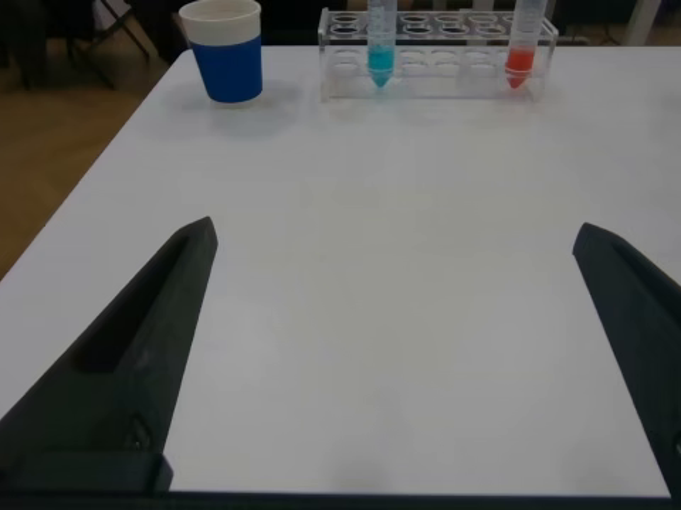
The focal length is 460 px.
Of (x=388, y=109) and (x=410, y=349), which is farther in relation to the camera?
(x=388, y=109)

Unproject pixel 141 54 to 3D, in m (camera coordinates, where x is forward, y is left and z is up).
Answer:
(2.548, 1.099, 1.109)

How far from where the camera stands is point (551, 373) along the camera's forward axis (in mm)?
251

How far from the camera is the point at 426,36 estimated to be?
0.486 metres

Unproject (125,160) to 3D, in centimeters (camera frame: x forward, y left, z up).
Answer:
(41.7, 19.3, 8.5)

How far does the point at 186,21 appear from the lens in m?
0.429

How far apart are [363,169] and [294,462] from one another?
25.4 cm

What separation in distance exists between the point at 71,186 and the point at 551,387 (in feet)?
5.896

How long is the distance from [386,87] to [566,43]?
260.3 centimetres

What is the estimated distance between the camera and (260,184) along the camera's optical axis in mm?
387

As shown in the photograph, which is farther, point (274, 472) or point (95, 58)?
point (95, 58)

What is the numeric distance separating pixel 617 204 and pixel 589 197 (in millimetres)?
22

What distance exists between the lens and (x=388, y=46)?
1.538 feet

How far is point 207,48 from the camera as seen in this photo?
44.2 cm

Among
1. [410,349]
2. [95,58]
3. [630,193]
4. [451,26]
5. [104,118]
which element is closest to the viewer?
[410,349]

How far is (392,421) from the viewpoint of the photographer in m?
0.234

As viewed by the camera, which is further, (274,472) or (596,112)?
(596,112)

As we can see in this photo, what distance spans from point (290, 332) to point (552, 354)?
0.504 ft

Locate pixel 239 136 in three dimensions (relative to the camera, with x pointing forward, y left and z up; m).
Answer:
(0.445, 0.097, 0.114)

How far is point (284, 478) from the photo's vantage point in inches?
8.52

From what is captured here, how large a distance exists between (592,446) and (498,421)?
4.6cm

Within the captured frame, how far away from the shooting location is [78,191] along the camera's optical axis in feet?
1.265

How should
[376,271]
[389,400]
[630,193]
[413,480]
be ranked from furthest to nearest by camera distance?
1. [630,193]
2. [376,271]
3. [389,400]
4. [413,480]
